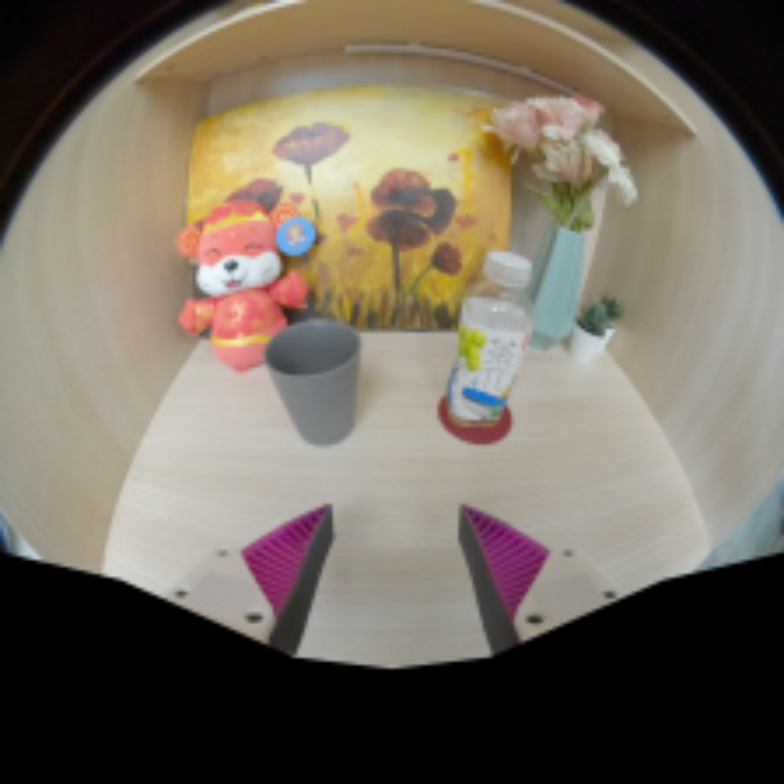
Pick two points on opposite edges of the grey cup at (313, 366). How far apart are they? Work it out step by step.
Physical size ≈ 12.1 cm
Opposite edges: (313, 320), (313, 442)
Size in pixels = 442 - 320 = 122 px
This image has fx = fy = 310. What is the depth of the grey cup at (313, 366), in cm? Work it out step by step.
Depth = focal length × physical size / size in pixels = 310 × 12.1 / 122 = 30.7 cm
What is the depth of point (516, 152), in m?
0.296
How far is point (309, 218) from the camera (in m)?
0.367
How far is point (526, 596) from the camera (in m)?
0.071
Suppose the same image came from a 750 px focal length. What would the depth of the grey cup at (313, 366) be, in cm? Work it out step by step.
Depth = focal length × physical size / size in pixels = 750 × 12.1 / 122 = 74.4 cm
